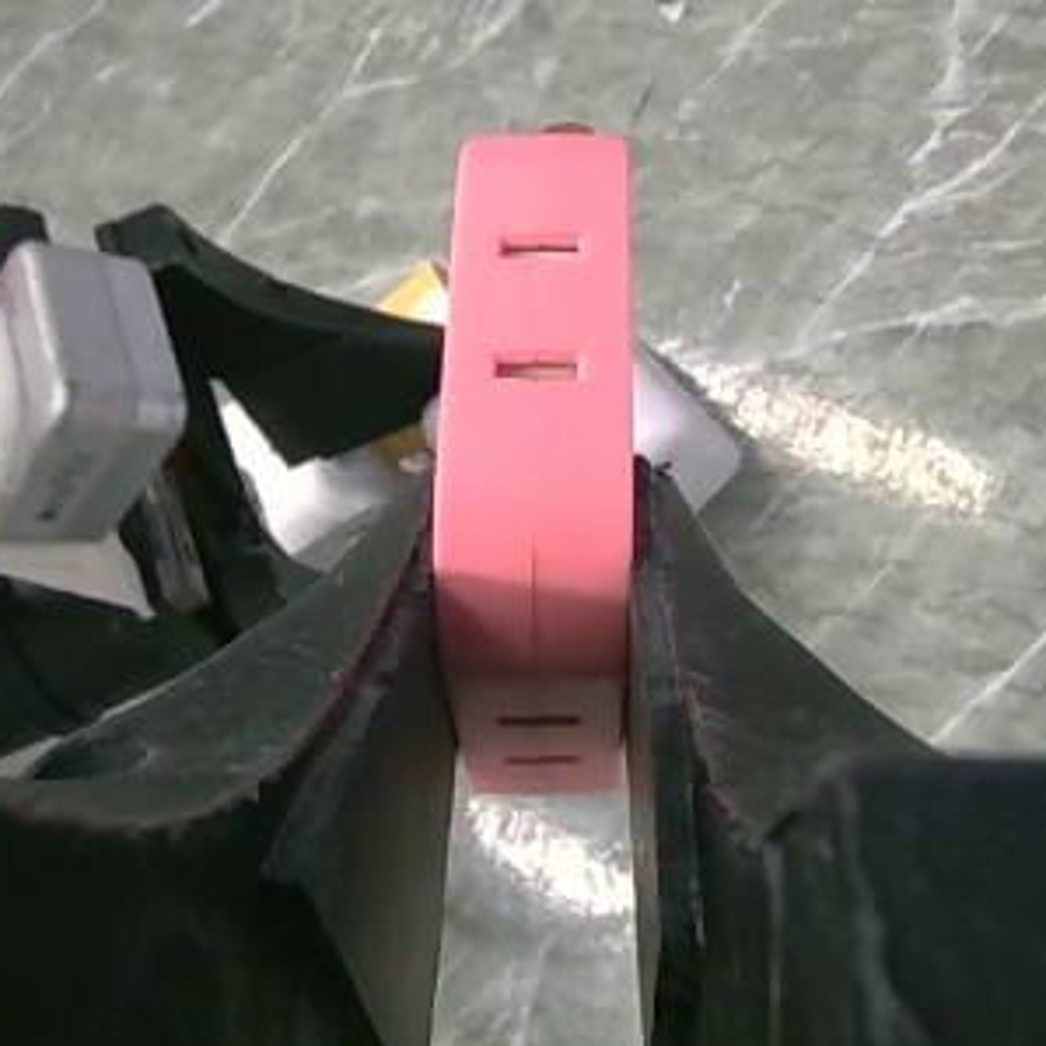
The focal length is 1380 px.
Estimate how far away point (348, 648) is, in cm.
9.3
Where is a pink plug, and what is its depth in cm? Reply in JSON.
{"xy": [536, 302], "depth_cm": 12.2}
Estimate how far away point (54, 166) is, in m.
0.529
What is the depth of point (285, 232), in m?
0.476
